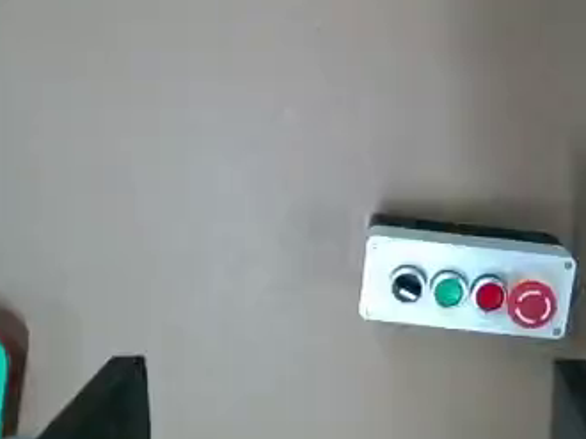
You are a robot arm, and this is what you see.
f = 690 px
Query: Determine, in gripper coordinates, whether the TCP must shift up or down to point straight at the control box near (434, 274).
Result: Down
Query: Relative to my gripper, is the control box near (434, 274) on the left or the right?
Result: Right
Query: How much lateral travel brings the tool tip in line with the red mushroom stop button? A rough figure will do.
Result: 11 centimetres to the right
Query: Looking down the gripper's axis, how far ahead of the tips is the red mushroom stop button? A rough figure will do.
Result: Roughly 37 centimetres
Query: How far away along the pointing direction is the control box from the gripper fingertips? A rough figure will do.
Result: Roughly 39 centimetres
